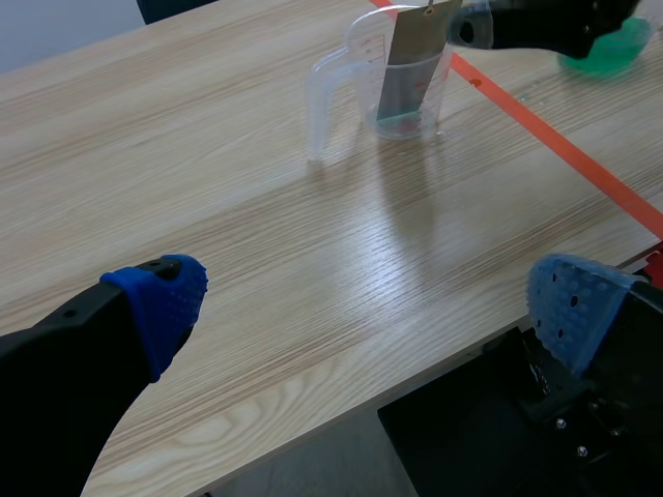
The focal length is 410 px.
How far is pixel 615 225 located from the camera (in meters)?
0.307

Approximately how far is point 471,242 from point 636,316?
24.3 cm

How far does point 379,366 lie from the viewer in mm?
270

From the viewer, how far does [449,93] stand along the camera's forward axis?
1.352 ft

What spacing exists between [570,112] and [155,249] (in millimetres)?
395

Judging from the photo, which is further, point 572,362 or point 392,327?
point 392,327

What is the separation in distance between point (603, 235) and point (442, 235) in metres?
0.118

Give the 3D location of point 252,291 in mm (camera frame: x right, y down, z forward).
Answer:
(-63, 27, 312)

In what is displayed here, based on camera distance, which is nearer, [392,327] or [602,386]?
[602,386]

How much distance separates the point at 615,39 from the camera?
0.371 m

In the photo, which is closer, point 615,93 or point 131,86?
point 615,93

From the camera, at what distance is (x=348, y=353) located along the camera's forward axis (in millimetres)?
277

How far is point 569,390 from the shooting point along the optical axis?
1.439ft

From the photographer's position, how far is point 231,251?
335 millimetres

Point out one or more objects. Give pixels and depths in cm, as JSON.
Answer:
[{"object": "cup", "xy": [385, 78], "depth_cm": 31.5}]

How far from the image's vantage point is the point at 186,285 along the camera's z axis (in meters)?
0.101

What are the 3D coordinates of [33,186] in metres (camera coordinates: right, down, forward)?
(-0.304, -0.070, 0.406)

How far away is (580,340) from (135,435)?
0.272 meters
